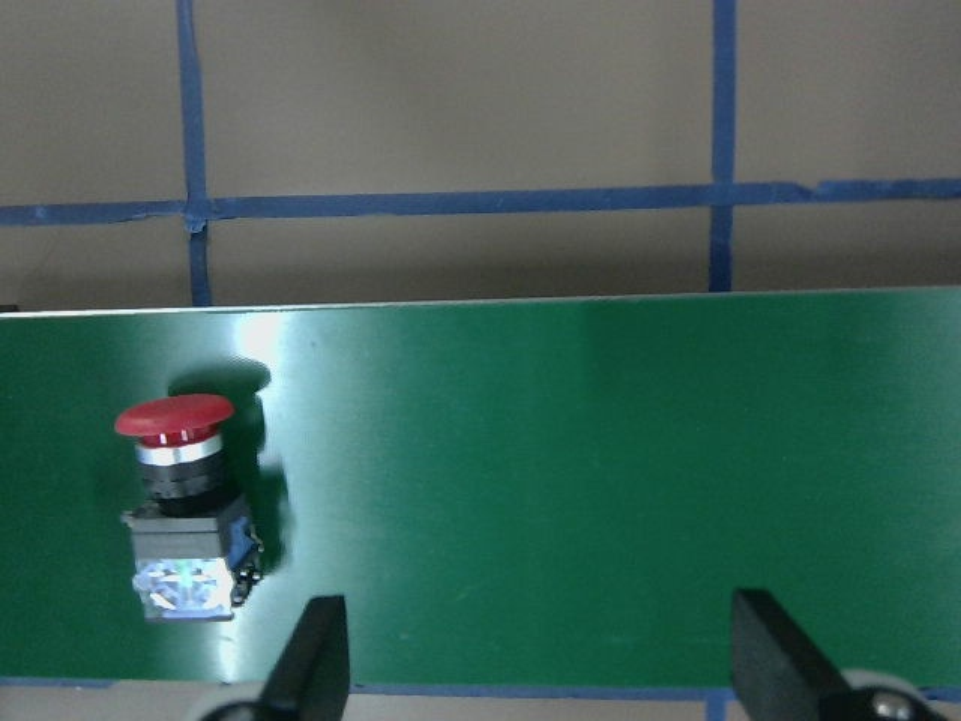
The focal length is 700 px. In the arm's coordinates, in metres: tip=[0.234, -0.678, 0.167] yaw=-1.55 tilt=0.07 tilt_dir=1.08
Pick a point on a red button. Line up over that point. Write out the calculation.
Red button: at (177, 419)
Where the gripper would land: (535, 497)
Offset right in the picture ≈ -0.125 m
Offset up in the picture ≈ 0.035 m
Picture right, in the arm's axes = (cos(yaw), sin(yaw)) = (cos(-1.55), sin(-1.55)) = (0.021, -1.000)
Picture up, in the arm's axes = (-sin(yaw), cos(yaw)) = (1.000, 0.021)
Move = offset right · picture right + offset up · picture up = -0.125 · (0.021, -1.000) + 0.035 · (1.000, 0.021) = (0.032, 0.126) m
Goal = tip + move = (0.234, -0.678) + (0.032, 0.126) = (0.266, -0.552) m
Length of the move = √(0.032² + 0.126²) = 0.130 m
Lined up already (within 0.02 m)? 0.130 ≥ 0.02, so no
